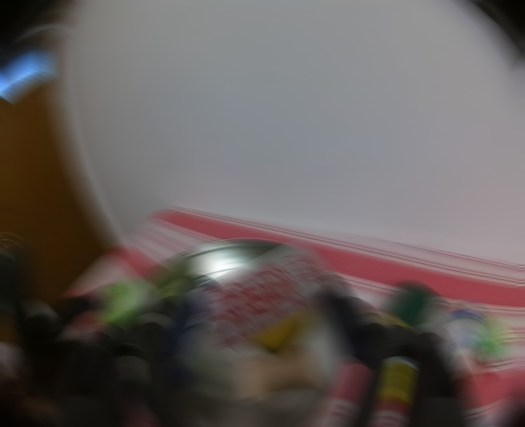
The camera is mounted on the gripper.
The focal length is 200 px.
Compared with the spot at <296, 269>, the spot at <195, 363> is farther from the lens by 10.2 cm.
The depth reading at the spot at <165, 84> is 32.6 cm.
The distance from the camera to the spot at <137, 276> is 35.2 cm.
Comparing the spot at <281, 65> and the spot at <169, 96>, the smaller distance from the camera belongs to the spot at <281, 65>.
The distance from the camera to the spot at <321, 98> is 23.7 cm.
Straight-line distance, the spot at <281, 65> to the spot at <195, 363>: 42.2 cm.
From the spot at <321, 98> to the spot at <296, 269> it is 24.6 cm.
